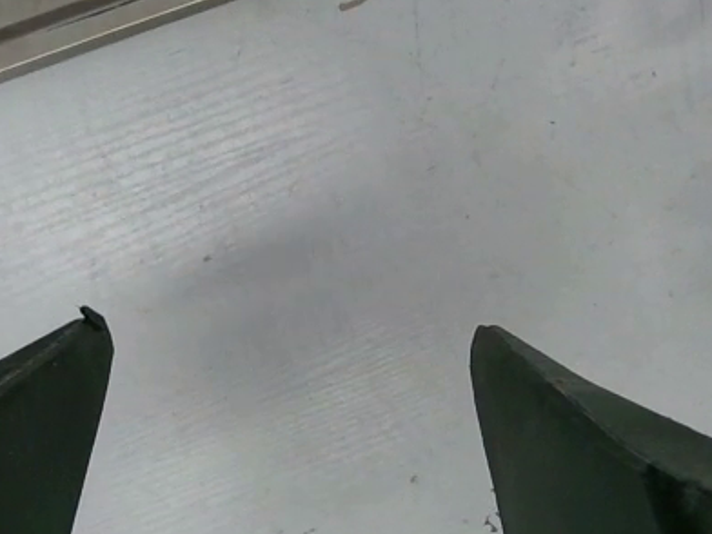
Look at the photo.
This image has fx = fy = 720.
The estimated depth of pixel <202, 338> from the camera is 29.9 centimeters.
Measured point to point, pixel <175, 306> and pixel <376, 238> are 9.0 centimeters apart.
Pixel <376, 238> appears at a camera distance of 30.8 centimeters.
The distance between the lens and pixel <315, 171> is 30.2 centimeters.
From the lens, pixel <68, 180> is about 28.6 centimeters away.
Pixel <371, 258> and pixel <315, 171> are 4.4 centimeters apart.
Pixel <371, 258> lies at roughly 30.8 centimeters from the camera.
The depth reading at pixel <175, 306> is 29.7 centimeters.
